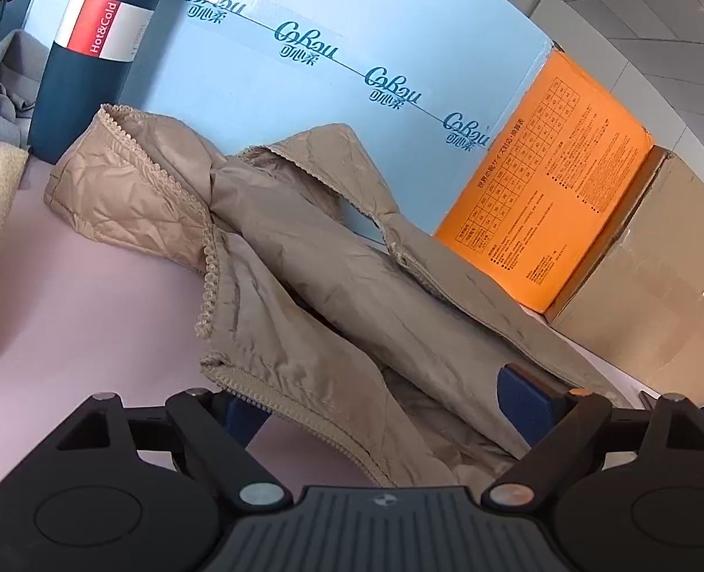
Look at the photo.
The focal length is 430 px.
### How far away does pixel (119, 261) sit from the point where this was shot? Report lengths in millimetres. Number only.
208

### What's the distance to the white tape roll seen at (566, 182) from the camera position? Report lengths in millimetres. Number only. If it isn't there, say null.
null

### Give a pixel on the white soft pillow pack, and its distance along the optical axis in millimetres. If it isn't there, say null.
null

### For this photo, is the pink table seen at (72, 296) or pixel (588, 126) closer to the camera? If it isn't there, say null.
pink table seen at (72, 296)

